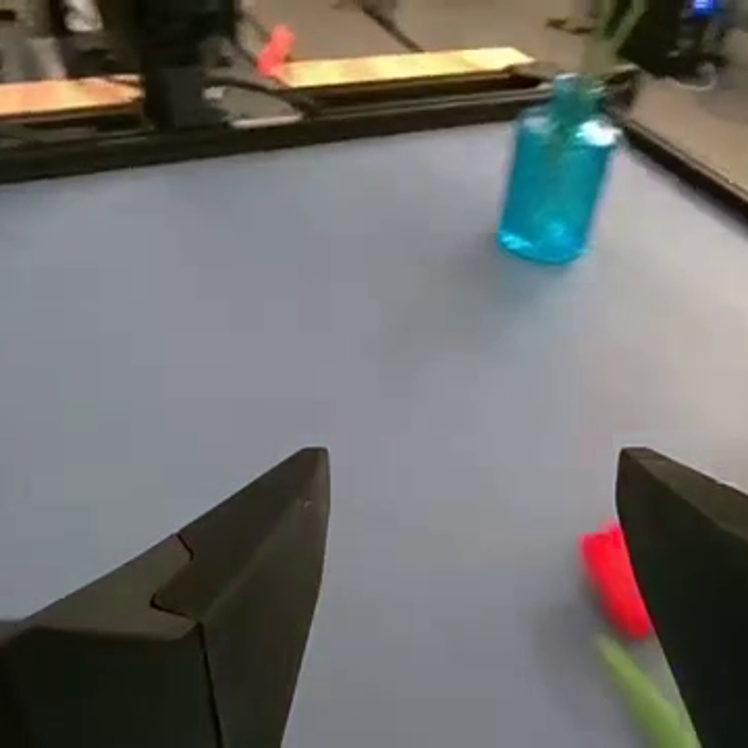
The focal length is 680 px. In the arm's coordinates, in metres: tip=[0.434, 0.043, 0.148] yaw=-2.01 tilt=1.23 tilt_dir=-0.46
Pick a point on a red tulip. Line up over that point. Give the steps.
Red tulip: pixel (611, 576)
Spot straight below the gripper: below the picture
Error right in the picture ≈ 0.067 m
Error up in the picture ≈ 0.070 m
Picture right, in the arm's axes = (cos(yaw), sin(yaw)) = (cos(-2.01), sin(-2.01)) = (-0.425, -0.905)
Picture up, in the arm's axes = (-sin(yaw), cos(yaw)) = (0.905, -0.425)
Move = error right × picture right + error up × picture up = 0.067 × (-0.425, -0.905) + 0.070 × (0.905, -0.425) = (0.035, -0.090) m
Goal = tip + move = (0.434, 0.043) + (0.035, -0.090) = (0.469, -0.047) m
Distance to move = √(0.035² + (-0.090)²) = 0.097 m
Lined up to begin with (within 0.02 m)? 0.097 ≥ 0.02, so no
